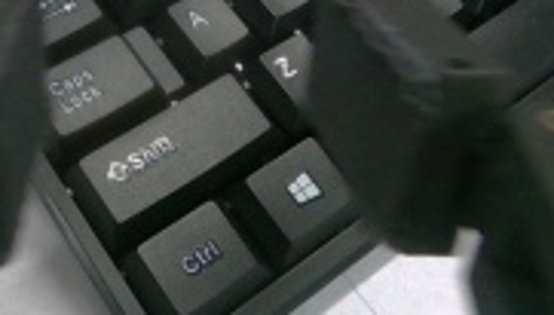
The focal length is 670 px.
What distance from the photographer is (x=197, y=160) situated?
12.4 cm

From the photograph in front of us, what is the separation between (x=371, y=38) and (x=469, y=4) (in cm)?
8.0

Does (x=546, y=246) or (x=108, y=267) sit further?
(x=108, y=267)

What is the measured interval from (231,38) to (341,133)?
4.5cm

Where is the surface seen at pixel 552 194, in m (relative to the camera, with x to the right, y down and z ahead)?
(0.026, 0.003, 0.072)

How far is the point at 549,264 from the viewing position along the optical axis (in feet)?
0.229

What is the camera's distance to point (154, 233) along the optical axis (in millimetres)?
123

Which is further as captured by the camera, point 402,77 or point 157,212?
point 157,212

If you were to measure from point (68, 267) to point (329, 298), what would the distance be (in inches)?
2.03

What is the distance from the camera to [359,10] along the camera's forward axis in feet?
0.315

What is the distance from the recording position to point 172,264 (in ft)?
0.379

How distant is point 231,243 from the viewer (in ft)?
0.394

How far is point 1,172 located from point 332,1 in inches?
2.14

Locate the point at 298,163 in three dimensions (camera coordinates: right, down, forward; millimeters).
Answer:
(3, 1, 130)

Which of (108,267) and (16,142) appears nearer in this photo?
(16,142)

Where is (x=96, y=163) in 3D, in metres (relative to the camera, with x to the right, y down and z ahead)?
(-0.033, 0.001, 0.118)

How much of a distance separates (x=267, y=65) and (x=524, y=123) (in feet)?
0.204

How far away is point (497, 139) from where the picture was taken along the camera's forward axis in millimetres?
84

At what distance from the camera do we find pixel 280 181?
127 mm

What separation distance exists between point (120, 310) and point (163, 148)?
0.030 m

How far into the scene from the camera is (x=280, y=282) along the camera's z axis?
0.405ft
